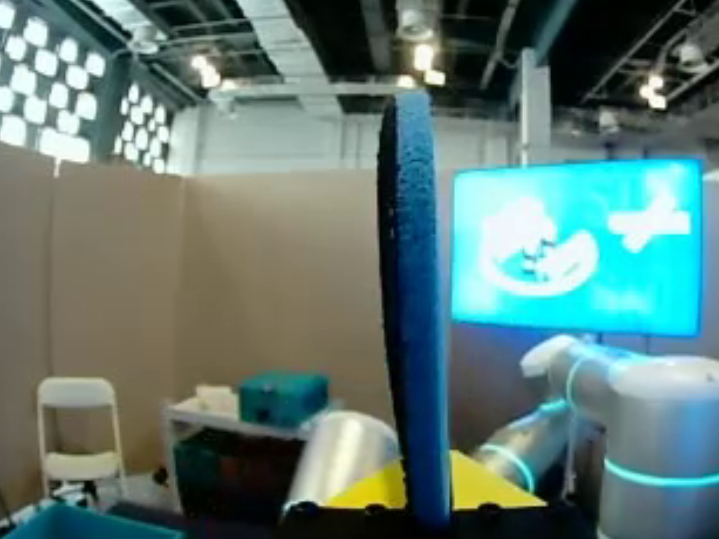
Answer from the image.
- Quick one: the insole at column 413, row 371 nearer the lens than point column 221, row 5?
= yes
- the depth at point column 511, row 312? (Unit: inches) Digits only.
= 76.5
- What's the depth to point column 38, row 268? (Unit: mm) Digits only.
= 2176
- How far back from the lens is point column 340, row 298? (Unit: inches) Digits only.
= 99.6
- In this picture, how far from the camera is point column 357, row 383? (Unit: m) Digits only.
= 2.491
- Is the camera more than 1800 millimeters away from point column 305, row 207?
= yes
